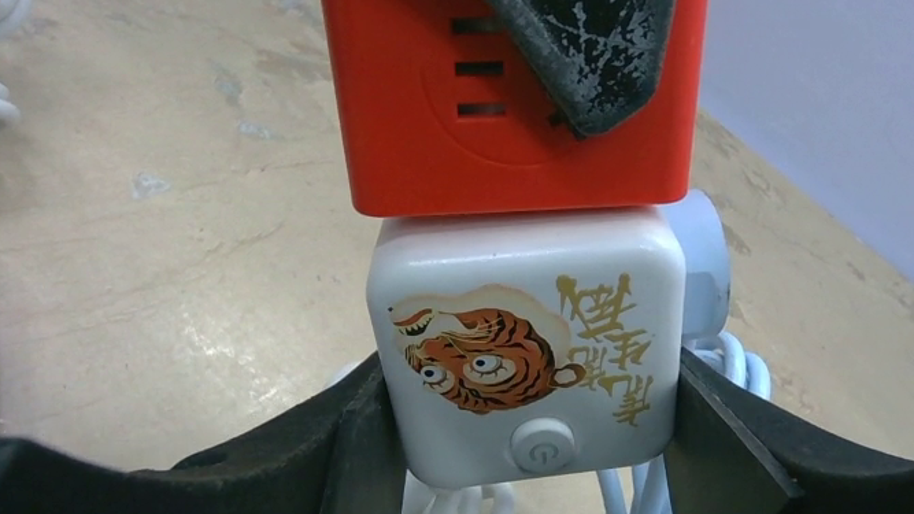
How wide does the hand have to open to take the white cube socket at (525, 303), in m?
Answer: about 0.051 m
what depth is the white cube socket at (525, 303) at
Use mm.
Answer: about 97 mm
